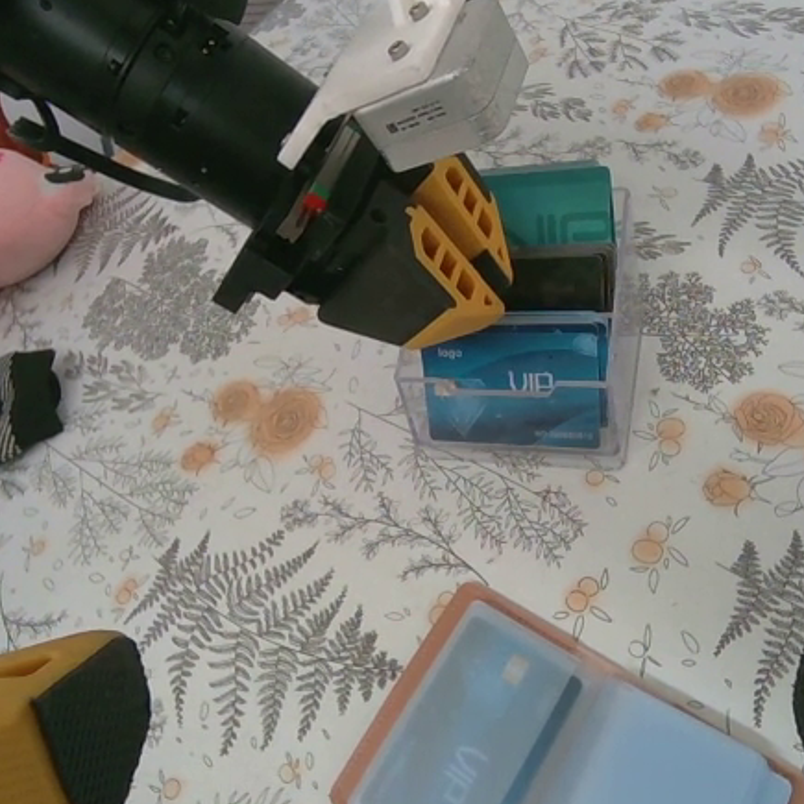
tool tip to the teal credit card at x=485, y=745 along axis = 5 in
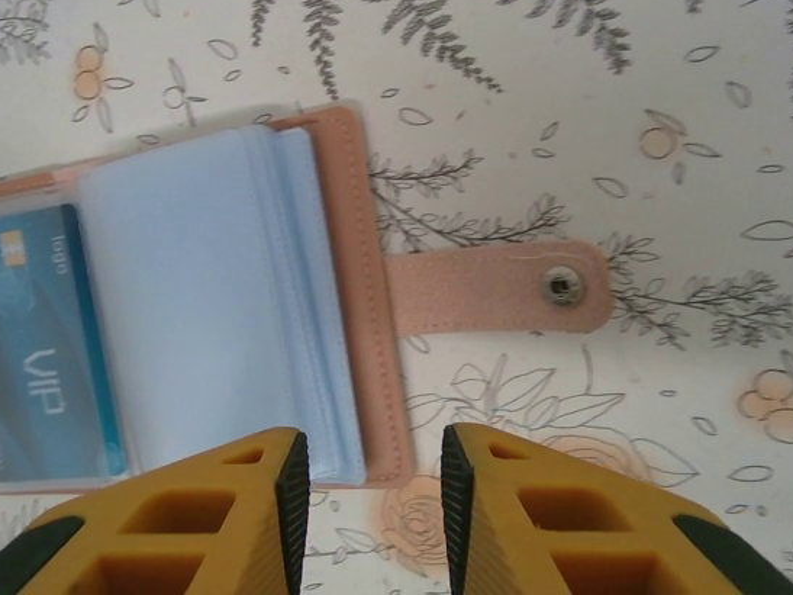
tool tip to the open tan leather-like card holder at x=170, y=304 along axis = 3 in
